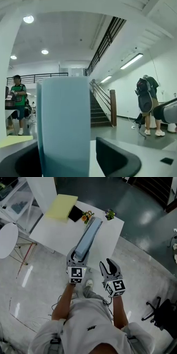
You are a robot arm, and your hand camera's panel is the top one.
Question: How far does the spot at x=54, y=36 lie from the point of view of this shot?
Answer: 5.01m

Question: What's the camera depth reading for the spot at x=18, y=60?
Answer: 5.55m

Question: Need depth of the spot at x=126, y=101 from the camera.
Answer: 3.88m

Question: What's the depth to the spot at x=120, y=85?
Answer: 4.43m

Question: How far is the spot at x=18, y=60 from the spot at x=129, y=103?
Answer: 8.94m

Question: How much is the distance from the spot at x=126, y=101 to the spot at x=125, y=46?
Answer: 2.47m

